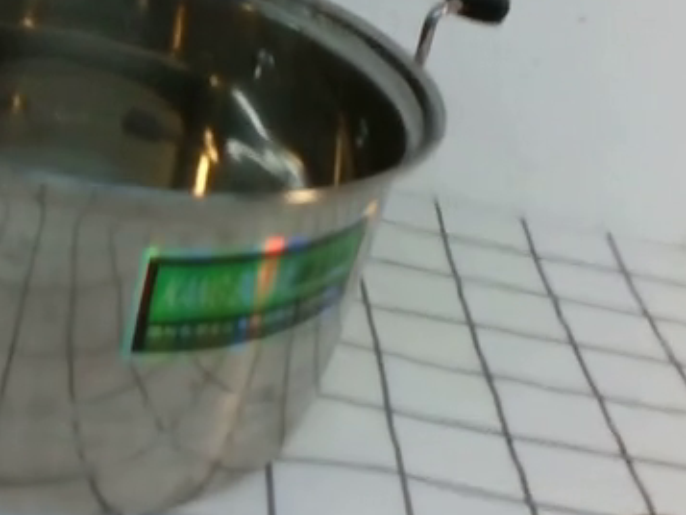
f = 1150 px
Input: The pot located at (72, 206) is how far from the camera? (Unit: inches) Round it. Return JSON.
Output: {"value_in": 11}
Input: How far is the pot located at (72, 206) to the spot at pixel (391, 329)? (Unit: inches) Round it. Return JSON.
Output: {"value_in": 10}
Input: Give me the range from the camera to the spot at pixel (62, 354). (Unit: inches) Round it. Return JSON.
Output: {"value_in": 12}
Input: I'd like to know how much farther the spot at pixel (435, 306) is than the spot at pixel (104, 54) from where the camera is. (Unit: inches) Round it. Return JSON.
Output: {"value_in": 4}
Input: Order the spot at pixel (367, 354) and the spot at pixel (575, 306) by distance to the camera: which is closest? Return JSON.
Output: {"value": "spot at pixel (367, 354)"}
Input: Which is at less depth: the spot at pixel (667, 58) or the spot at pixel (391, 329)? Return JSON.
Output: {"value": "spot at pixel (391, 329)"}
